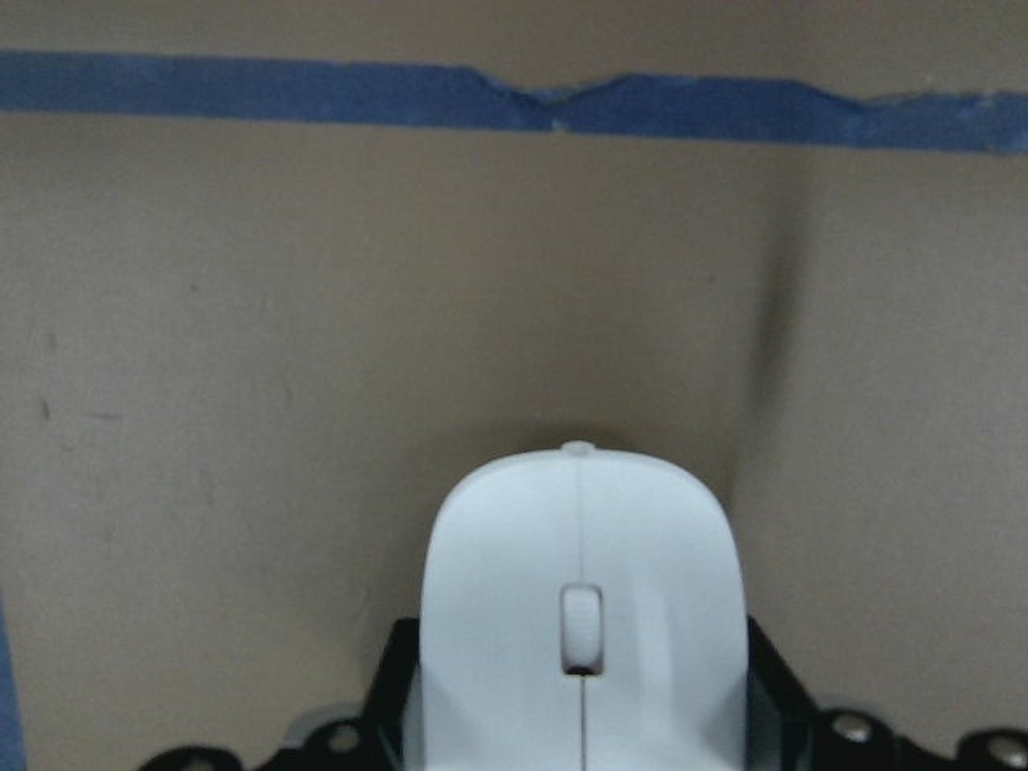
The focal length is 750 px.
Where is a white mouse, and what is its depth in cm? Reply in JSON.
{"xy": [583, 611], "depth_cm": 12.7}
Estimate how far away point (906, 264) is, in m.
0.13
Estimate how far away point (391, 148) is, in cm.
13.1
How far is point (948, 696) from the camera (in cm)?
15.4
